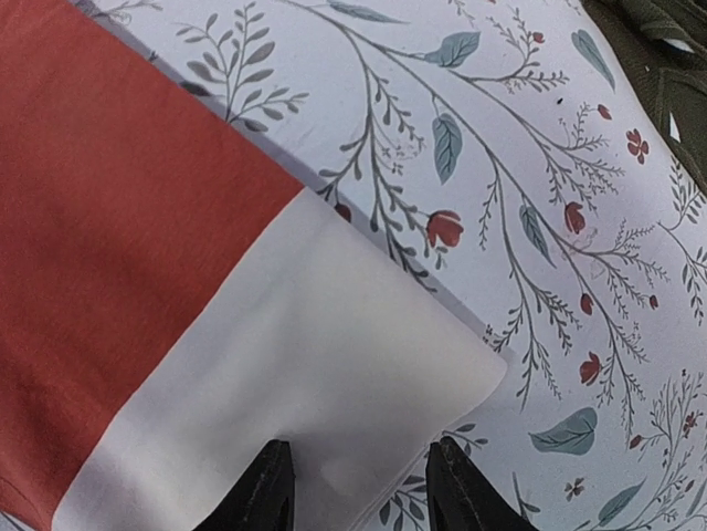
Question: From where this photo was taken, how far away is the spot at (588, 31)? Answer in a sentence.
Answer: The spot at (588, 31) lies at roughly 5.2 in from the camera.

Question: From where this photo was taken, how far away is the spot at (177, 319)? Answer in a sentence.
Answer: The spot at (177, 319) lies at roughly 3.4 in from the camera.

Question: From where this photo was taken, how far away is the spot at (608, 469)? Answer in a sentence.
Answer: The spot at (608, 469) lies at roughly 4.5 in from the camera.

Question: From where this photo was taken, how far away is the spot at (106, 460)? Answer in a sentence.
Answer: The spot at (106, 460) lies at roughly 3.1 in from the camera.

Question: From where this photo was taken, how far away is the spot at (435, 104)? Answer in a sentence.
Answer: The spot at (435, 104) lies at roughly 4.4 in from the camera.

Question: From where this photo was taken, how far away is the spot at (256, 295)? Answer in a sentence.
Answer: The spot at (256, 295) lies at roughly 3.6 in from the camera.

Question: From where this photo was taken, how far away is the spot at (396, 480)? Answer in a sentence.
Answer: The camera sees the spot at (396, 480) at a depth of 3.9 in.

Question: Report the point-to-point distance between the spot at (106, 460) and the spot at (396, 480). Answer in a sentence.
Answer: The spot at (396, 480) lies at a distance from the spot at (106, 460) of about 3.3 in.

